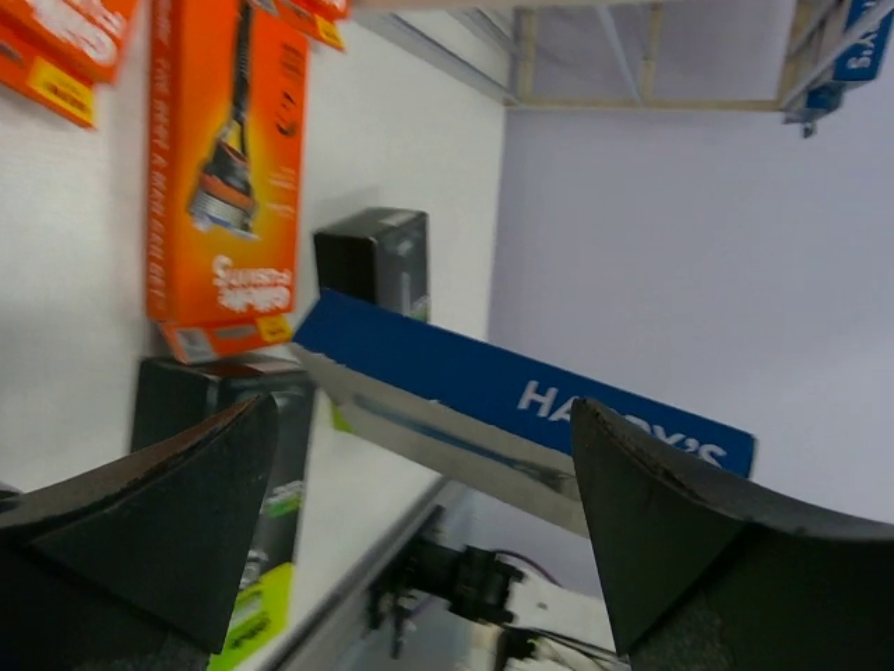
<question>Which direction, left or right, would the orange pack @ (228, 84) travel in this view if relocated farther from the gripper on the same side?</question>
<answer>Left</answer>
<question>If someone pokes the right side of the blue-and-white pack @ (477, 411) from the camera's perspective, does it slide closer or farther with respect to the orange pack @ (228, 84)?</question>
<answer>Closer</answer>
